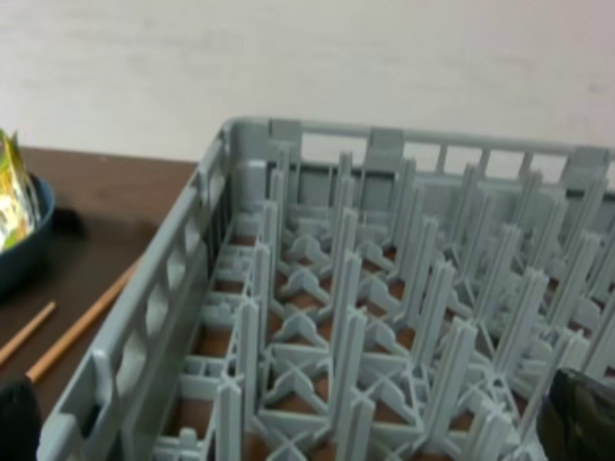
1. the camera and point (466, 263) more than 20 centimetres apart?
yes
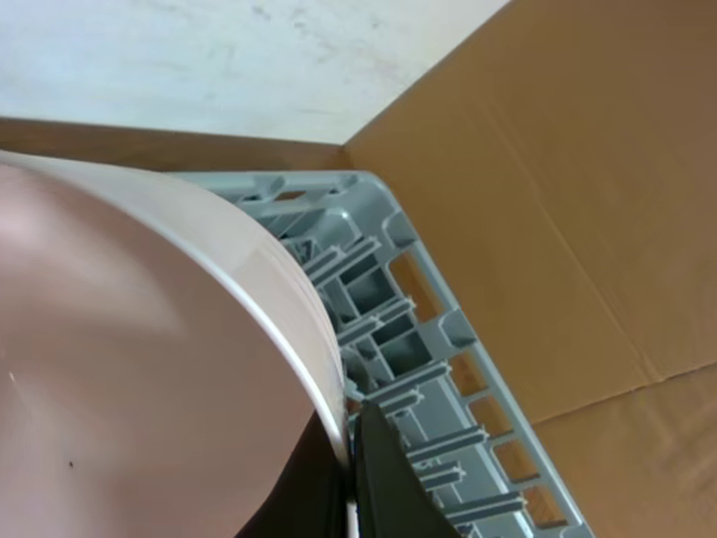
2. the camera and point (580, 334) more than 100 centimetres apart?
no
